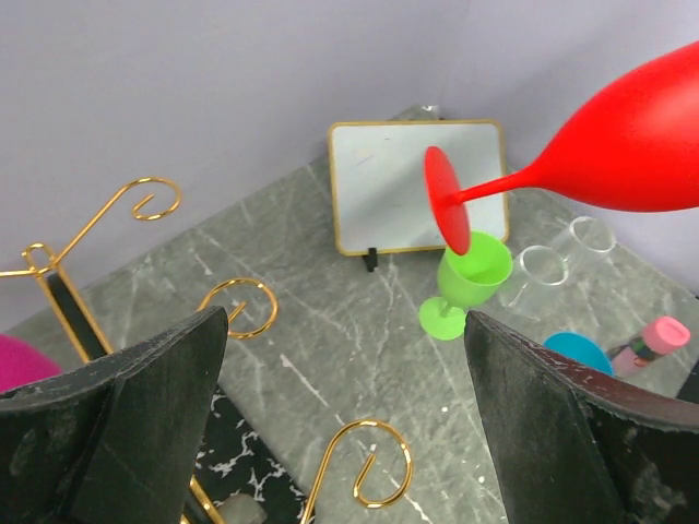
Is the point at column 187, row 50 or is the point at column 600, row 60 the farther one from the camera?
The point at column 600, row 60 is deeper.
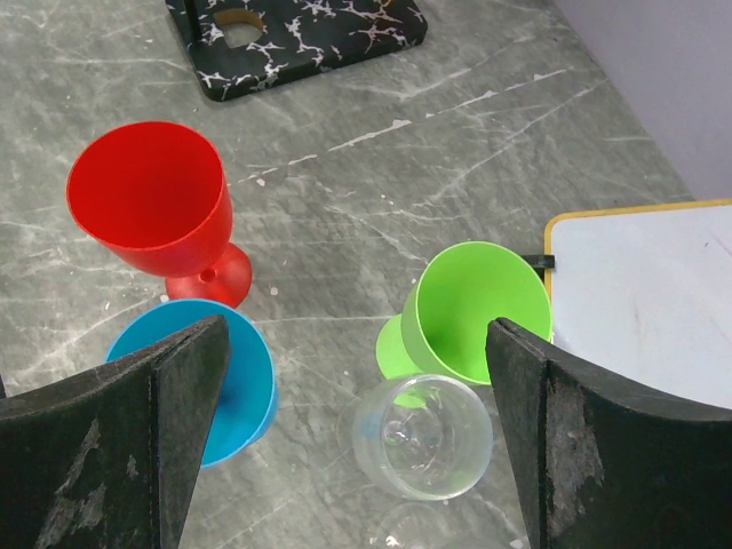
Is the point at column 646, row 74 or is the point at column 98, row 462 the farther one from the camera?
The point at column 646, row 74 is deeper.
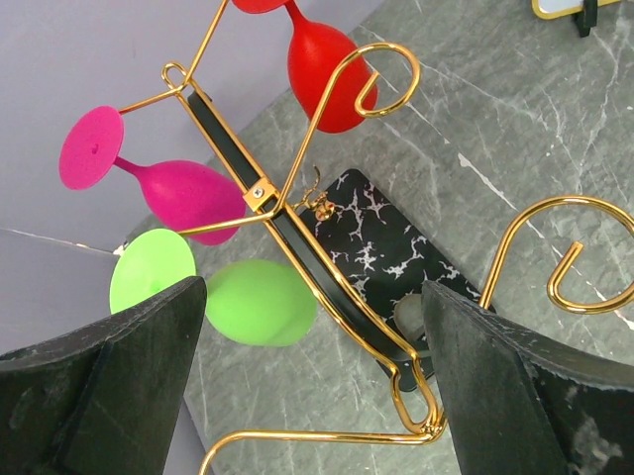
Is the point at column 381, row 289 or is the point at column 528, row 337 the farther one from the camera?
The point at column 381, row 289 is deeper.
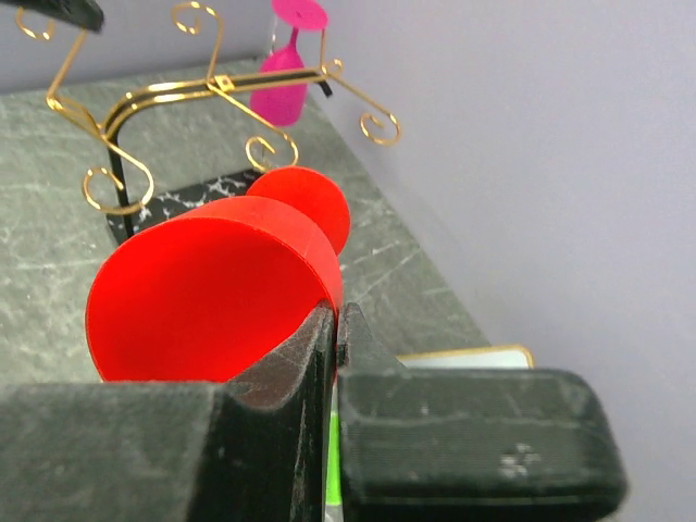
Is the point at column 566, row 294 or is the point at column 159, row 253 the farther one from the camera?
The point at column 566, row 294 is deeper.
